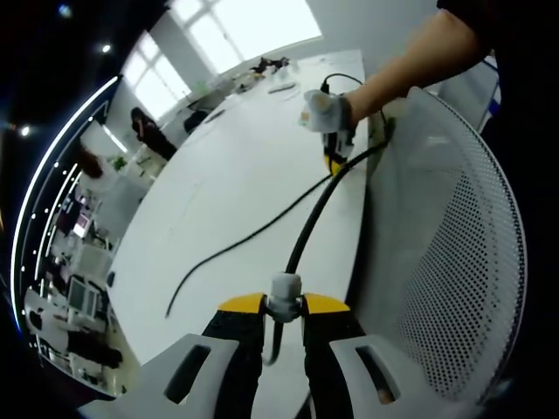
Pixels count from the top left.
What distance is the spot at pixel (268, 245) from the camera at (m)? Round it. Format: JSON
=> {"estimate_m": 0.38}
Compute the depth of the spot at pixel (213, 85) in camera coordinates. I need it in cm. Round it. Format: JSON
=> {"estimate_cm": 197}
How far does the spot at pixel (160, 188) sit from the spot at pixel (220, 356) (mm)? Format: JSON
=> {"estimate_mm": 1042}
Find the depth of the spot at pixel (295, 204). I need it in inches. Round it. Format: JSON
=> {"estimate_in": 16}
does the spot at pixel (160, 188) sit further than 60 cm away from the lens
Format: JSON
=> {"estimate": true}
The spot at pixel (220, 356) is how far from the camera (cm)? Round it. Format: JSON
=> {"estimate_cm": 5}
